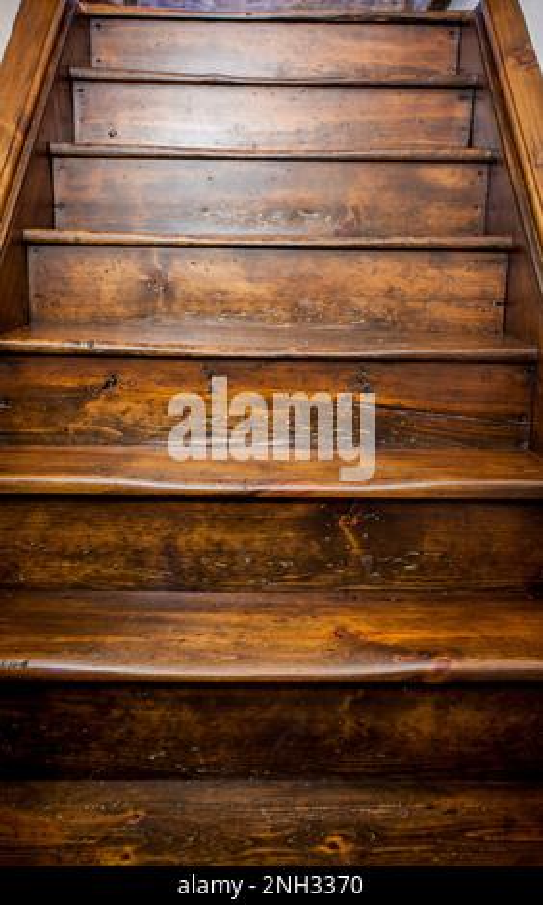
| the wooden plank at pixel 268,293 distance from viewpoint | 202 centimetres |
| viewer distance to the stair tread at pixel 266,241 | 198 centimetres |
| distance camera to the vertical wooden board at pixel 270,197 | 216 centimetres |
| the surface at 180,730 or the surface at 432,104 nearer camera | the surface at 180,730 |
| real distance the vertical wooden board at pixel 270,197 to the wooden plank at pixel 268,293 | 25 centimetres |
| lens-to-surface at 262,505 distance | 166 centimetres |
| distance between the surface at 180,730 and the stair tread at pixel 266,241 | 88 centimetres |
